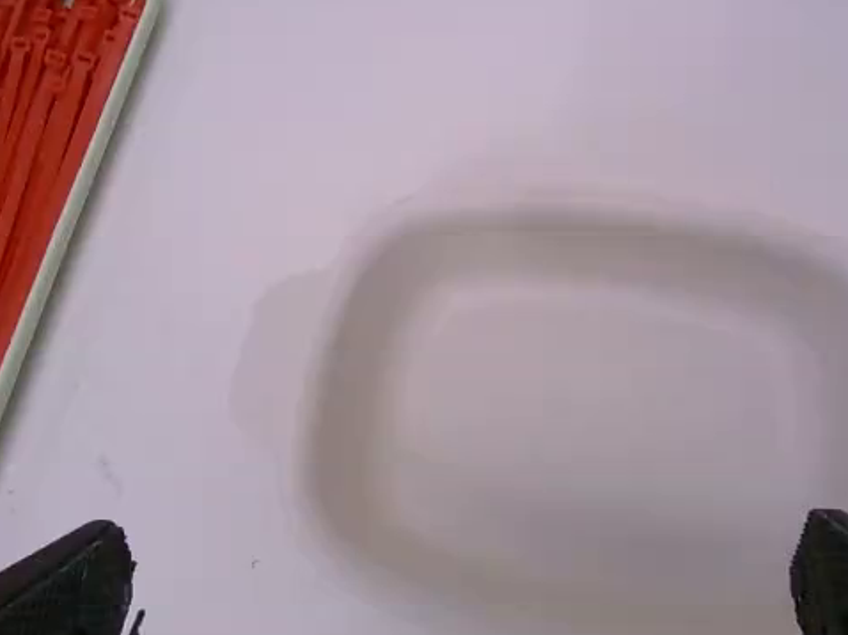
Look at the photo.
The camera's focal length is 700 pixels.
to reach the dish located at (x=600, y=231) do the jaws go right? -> yes
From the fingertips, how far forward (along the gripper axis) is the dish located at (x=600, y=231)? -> ~6.6 in
